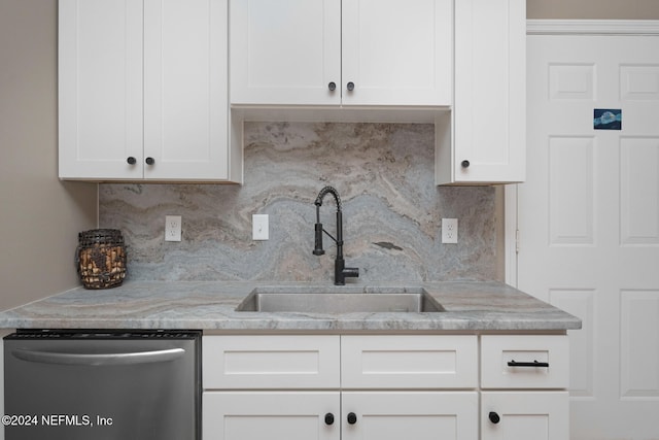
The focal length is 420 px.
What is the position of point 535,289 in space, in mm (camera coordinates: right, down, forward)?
(1009, 337, 2029)

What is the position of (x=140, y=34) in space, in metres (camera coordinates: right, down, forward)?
(-0.73, -0.72, 1.62)

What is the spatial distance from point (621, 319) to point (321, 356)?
5.31 ft

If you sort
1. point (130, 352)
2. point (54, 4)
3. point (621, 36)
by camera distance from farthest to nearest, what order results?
1. point (621, 36)
2. point (54, 4)
3. point (130, 352)

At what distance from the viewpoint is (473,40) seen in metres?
1.63

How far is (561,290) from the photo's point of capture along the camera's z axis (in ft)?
6.64

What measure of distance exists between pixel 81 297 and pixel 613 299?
93.6 inches

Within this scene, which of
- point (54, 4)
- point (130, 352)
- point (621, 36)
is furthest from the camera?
point (621, 36)

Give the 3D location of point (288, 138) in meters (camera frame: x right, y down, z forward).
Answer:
(-0.19, -0.38, 1.96)

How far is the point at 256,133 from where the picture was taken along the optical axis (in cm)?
195

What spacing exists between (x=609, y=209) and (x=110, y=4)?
7.79 ft

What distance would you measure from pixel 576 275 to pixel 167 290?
6.27 ft

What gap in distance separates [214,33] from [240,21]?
112 millimetres

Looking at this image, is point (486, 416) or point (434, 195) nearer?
point (486, 416)

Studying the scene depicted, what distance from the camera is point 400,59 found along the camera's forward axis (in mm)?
1628

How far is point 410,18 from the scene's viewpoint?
5.32 ft

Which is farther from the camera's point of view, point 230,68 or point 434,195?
point 434,195

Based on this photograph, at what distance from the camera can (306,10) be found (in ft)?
5.29

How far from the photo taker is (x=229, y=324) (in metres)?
1.30

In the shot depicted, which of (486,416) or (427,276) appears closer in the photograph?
(486,416)

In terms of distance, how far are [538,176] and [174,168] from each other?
167cm

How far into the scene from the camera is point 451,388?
1.32 meters

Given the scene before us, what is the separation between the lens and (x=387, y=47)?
162cm
